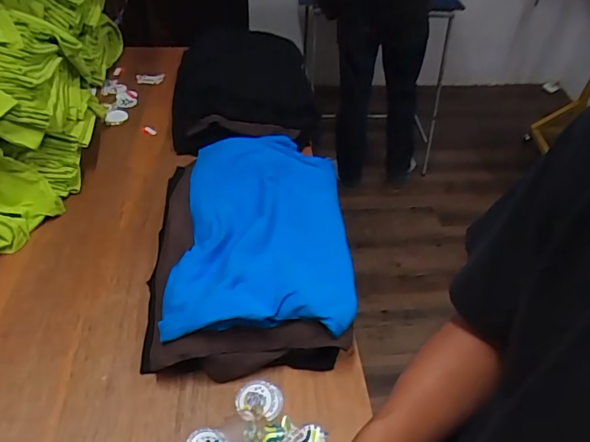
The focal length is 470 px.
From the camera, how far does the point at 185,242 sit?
973 mm

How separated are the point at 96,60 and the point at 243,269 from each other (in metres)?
0.831

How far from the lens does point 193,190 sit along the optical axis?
0.967 m

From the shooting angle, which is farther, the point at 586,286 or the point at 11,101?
the point at 11,101

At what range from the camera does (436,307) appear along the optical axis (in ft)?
6.241

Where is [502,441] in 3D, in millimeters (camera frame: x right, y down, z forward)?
(154, 164, 344)

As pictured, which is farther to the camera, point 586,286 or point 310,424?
point 310,424

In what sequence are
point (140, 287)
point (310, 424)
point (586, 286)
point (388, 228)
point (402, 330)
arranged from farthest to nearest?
point (388, 228), point (402, 330), point (140, 287), point (310, 424), point (586, 286)

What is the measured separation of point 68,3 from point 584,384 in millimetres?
1283

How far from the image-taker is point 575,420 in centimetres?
28.0

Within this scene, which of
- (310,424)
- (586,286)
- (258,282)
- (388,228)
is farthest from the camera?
(388,228)

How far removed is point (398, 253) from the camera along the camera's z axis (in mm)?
2122

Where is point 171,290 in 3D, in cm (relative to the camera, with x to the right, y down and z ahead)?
(-21.0, 11.8, 79.9)

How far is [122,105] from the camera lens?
129.4cm

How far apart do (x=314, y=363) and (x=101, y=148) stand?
0.744m

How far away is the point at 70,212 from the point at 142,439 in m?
0.522

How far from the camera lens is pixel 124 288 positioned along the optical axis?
0.882 m

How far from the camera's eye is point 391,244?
7.067ft

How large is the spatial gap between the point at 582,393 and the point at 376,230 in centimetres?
192.3

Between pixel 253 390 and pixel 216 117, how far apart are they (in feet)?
2.251

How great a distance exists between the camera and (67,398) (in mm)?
717

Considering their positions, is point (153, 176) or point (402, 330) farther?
point (402, 330)

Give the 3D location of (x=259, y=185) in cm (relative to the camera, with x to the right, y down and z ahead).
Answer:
(-7.9, -7.9, 103.7)
